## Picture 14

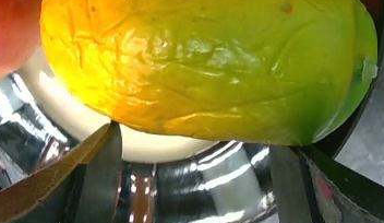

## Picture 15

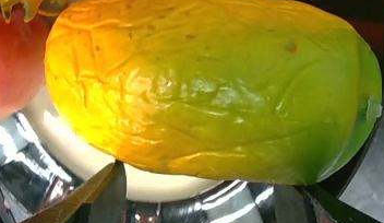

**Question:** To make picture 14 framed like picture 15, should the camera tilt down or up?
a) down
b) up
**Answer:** b

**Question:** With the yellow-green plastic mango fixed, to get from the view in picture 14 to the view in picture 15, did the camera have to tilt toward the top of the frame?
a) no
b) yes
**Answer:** b

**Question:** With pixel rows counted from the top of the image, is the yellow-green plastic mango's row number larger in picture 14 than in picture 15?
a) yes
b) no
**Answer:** b

